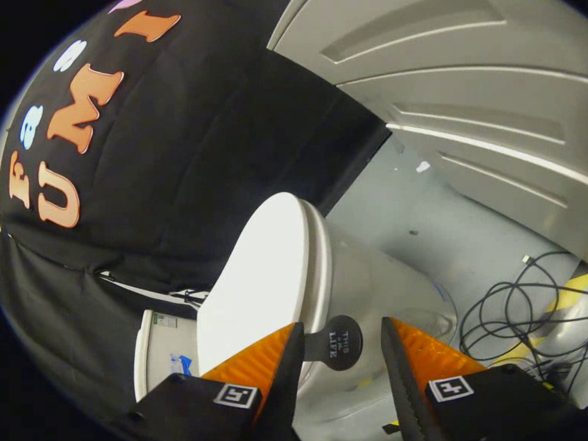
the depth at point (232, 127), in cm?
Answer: 79.4
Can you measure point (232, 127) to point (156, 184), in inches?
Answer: 15.6
